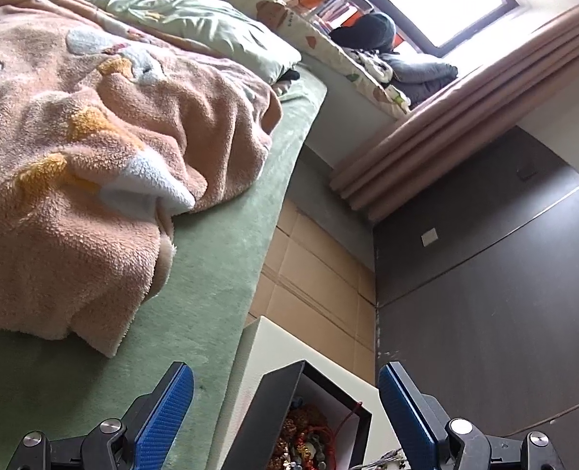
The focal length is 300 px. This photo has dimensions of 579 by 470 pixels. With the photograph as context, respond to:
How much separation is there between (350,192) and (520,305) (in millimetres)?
1085

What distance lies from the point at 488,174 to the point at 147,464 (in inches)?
66.02

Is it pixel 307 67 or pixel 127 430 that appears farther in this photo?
pixel 307 67

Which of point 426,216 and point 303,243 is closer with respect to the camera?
point 303,243

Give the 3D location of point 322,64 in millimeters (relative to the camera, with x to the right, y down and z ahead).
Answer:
(174, -909, 1388)

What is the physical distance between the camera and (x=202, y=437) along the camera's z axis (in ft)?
0.63

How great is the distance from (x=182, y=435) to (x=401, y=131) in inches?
60.09

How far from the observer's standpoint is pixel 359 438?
0.751 feet

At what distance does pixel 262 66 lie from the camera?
0.60 metres

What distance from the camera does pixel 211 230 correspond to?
0.33 m

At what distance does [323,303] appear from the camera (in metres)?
1.12

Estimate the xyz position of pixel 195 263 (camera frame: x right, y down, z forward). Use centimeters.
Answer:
(-9.4, 2.7, 28.8)

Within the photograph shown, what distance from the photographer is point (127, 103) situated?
0.24m

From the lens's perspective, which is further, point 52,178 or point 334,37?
point 334,37

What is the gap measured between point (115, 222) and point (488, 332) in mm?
1054

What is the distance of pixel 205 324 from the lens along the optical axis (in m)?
0.26

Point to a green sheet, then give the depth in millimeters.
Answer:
(204, 307), 268 millimeters

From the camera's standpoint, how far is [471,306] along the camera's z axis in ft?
3.05
